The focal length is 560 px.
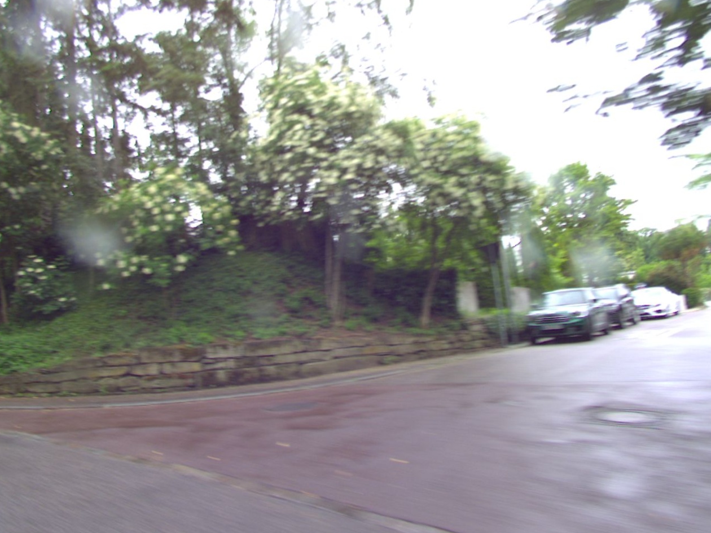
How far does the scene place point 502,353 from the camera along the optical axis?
1484 centimetres

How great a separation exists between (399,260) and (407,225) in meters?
1.26

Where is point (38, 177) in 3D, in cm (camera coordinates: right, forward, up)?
(-939, 1616, 256)

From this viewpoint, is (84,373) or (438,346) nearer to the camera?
(84,373)

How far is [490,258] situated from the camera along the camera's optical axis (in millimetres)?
20370

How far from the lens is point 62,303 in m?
13.1

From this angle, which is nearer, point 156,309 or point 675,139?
point 675,139

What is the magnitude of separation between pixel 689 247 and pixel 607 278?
223 inches

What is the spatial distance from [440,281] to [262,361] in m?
7.09

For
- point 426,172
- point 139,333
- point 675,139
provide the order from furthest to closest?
point 426,172, point 139,333, point 675,139

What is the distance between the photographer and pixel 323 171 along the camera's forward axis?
1402 cm

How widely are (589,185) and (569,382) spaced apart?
3828 centimetres

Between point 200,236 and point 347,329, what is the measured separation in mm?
4793

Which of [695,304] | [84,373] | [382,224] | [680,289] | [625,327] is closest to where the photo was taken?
[84,373]

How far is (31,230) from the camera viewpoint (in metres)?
16.6

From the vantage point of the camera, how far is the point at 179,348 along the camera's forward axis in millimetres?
11031

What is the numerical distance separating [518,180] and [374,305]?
4.91 meters

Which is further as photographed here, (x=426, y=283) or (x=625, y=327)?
(x=625, y=327)

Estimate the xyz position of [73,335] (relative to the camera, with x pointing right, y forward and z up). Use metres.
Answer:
(-6.23, 12.03, -1.47)

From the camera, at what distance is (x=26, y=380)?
34.1 ft

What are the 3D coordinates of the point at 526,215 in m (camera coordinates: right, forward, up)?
(4.79, 16.22, 1.39)

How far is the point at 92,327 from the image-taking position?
40.3ft

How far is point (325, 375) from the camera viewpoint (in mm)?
12080
